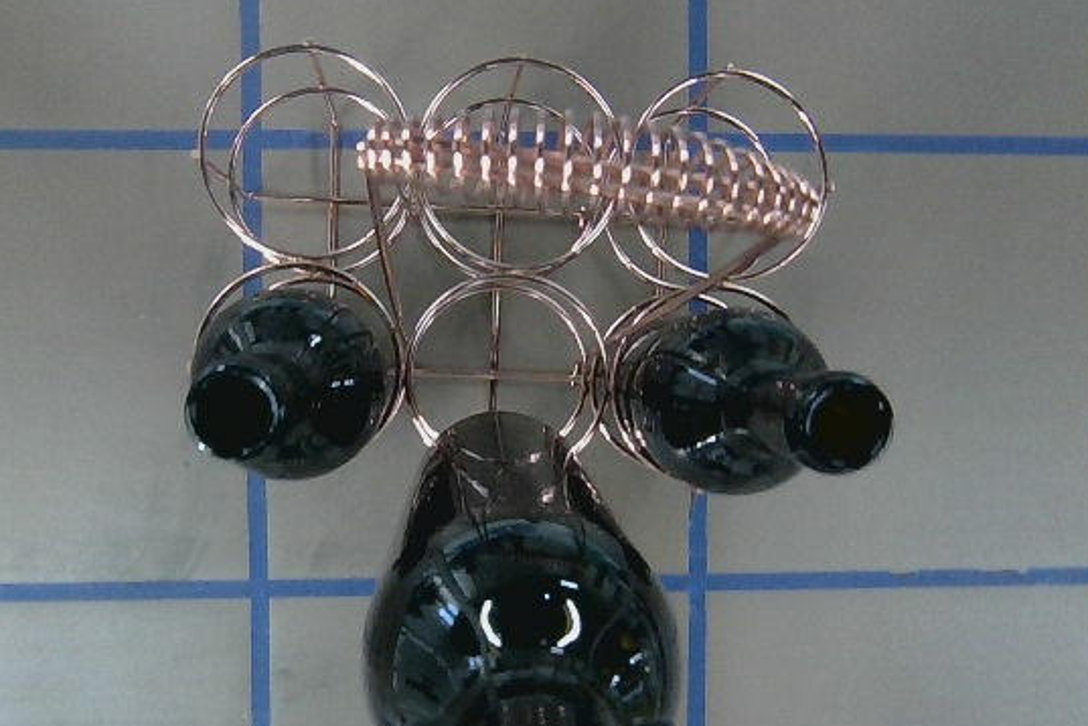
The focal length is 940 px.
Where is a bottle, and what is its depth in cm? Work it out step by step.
Position in the image: (732, 400)
Endpoints: (733, 312), (770, 486)
Size in pixels = sqrt((770 - 733)^2 + (486 - 312)^2) = 178 px
True size: about 6.5 cm
Depth = focal length * true size / size in pixels = 940 * 6.5 / 178 = 34.3 cm
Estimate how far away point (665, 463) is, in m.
0.36
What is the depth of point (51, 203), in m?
0.49
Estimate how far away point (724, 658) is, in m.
0.52
